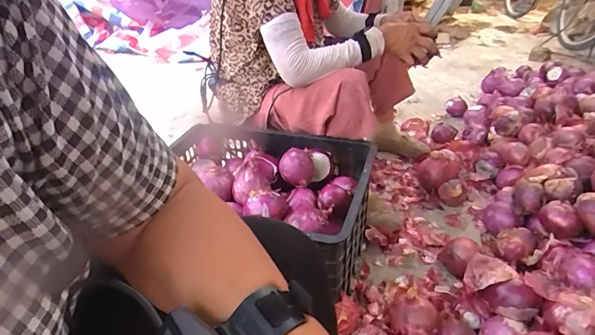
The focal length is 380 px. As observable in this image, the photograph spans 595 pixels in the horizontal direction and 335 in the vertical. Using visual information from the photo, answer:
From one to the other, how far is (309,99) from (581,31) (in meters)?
2.15

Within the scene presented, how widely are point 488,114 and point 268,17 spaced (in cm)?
97.3

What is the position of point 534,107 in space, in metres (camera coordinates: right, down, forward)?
(0.795, -0.201, 1.260)

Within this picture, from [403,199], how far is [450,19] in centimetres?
183.3

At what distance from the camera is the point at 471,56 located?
214.4cm

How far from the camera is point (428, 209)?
1.09 meters

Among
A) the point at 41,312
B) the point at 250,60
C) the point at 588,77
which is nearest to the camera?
the point at 41,312

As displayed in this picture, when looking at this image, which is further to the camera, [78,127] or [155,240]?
[155,240]

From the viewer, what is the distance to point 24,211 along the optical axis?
0.20 meters

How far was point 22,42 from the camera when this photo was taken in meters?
0.20

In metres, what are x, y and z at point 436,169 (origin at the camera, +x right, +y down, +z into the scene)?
(0.423, 0.005, 1.148)

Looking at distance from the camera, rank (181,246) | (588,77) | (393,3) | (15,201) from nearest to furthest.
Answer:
1. (15,201)
2. (181,246)
3. (588,77)
4. (393,3)

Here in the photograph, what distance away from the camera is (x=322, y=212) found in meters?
0.72

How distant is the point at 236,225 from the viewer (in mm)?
315

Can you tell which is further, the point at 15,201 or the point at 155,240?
the point at 155,240

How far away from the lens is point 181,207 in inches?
12.32

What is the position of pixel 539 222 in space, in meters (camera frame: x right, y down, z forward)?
(0.569, 0.129, 0.886)

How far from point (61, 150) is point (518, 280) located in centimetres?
75.4

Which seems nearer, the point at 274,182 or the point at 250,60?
the point at 274,182

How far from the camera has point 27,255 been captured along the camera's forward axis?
0.21m

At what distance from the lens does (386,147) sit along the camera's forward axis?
132.2cm

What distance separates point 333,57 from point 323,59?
0.02m

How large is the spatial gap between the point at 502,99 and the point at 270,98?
107.9 cm
